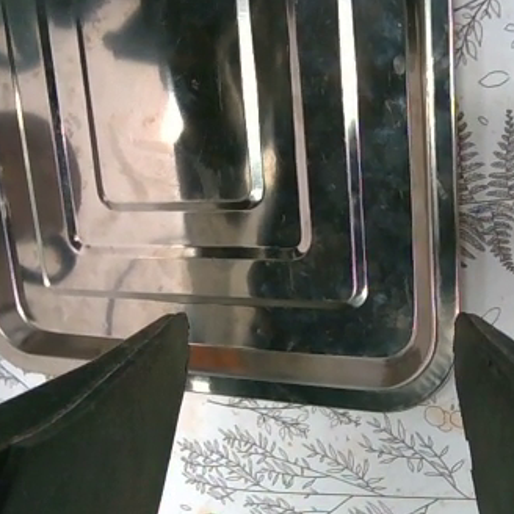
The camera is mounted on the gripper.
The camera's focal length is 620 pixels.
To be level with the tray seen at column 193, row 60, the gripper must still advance 15.1 centimeters.
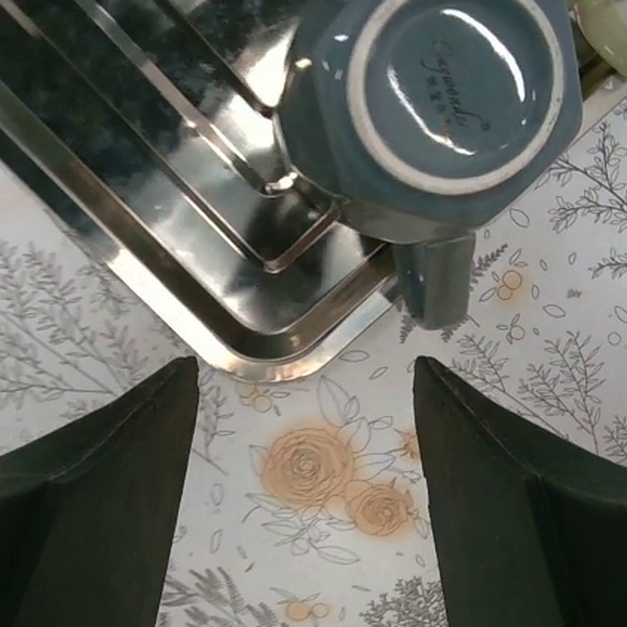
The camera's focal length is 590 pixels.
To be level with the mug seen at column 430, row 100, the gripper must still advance 3.1 centimeters.
